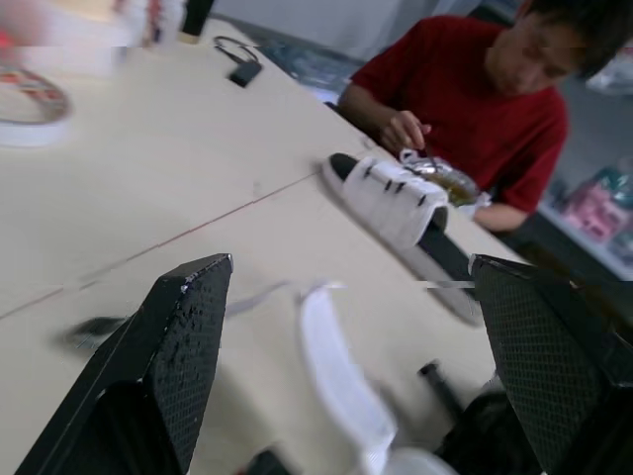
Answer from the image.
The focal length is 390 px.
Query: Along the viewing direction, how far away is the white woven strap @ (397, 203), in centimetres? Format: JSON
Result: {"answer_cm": 42.5}
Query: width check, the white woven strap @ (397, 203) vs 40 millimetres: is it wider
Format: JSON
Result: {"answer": true}
